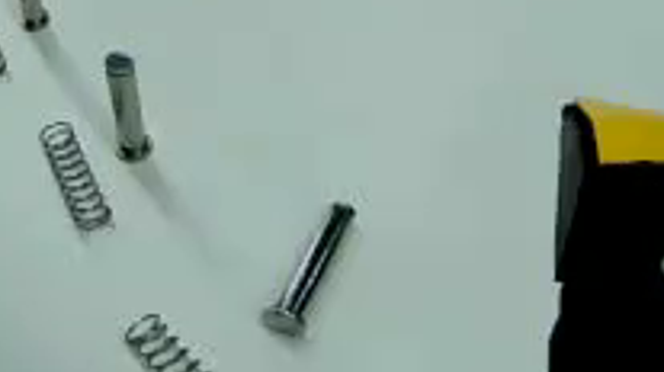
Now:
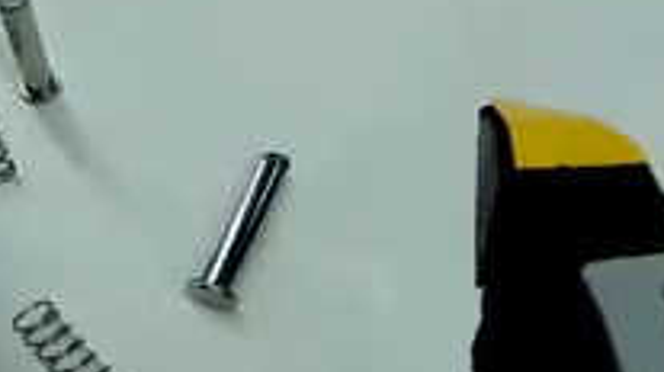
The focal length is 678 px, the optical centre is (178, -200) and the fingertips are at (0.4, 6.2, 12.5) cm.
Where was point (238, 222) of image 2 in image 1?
[308, 262]
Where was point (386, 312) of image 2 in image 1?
[447, 339]
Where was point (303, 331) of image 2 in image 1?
[369, 354]
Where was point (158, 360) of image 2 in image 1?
out of view
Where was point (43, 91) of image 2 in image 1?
[136, 150]
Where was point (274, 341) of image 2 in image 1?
[343, 362]
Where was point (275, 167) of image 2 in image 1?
[342, 216]
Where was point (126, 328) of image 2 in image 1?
[212, 347]
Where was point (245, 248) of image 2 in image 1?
[315, 283]
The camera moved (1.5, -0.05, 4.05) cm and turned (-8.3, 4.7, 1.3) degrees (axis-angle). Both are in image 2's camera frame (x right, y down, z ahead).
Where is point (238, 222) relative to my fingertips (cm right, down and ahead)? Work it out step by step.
Match in image 1: (308, 262)
Lens distortion: too large to triangulate
Depth by eye ≈ 18.9 cm
Right of the camera ≈ 2.0 cm
Down from the camera ≈ 13.7 cm
Offset = (right, down, depth) − fingertips = (2.0, 13.7, 18.9) − (0.4, 6.2, 12.5) = (1.6, 7.5, 6.4) cm
Would closing now pinch that exact spot? no
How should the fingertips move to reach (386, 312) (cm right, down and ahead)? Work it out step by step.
Match in image 1: (447, 339)
Lens distortion: too large to triangulate
Depth by eye ≈ 16.2 cm
Right of the camera ≈ 6.6 cm
Down from the camera ≈ 16.3 cm
Offset = (right, down, depth) − fingertips = (6.6, 16.3, 16.2) − (0.4, 6.2, 12.5) = (6.2, 10.1, 3.7) cm
Would closing now pinch that exact spot? no
